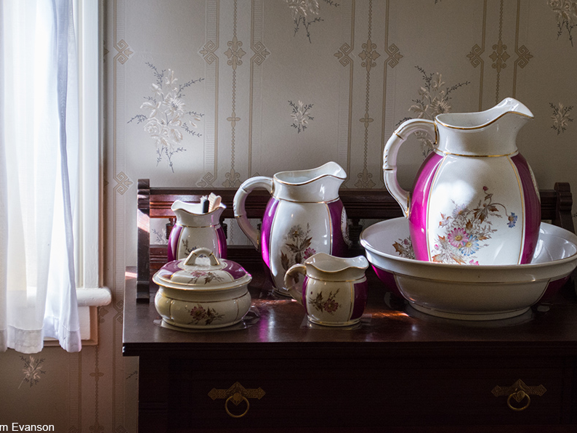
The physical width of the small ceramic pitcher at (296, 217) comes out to 0.2 m.
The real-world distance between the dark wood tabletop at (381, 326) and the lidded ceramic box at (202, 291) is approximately 0.3 m.
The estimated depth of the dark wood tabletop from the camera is 1.6 m.
